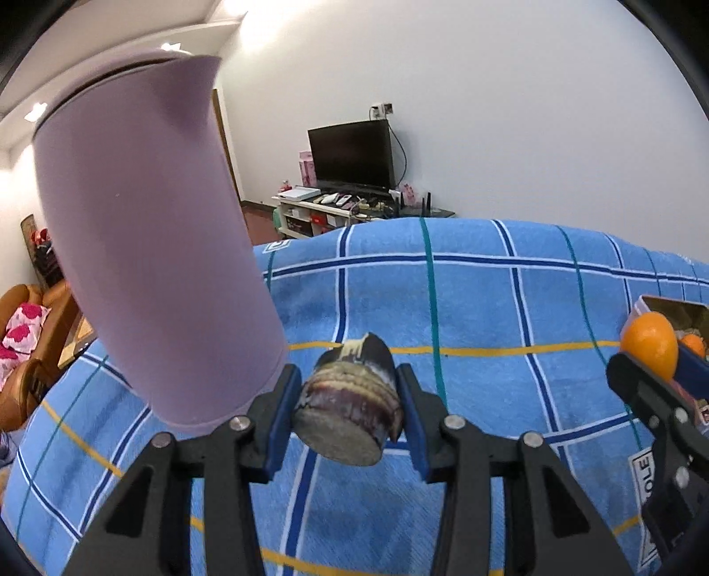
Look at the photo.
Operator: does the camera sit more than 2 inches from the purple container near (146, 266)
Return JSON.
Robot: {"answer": true}
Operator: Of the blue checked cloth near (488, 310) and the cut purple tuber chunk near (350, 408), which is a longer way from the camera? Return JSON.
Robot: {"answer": "blue checked cloth"}
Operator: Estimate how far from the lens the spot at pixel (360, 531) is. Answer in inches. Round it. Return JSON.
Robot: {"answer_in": 4}
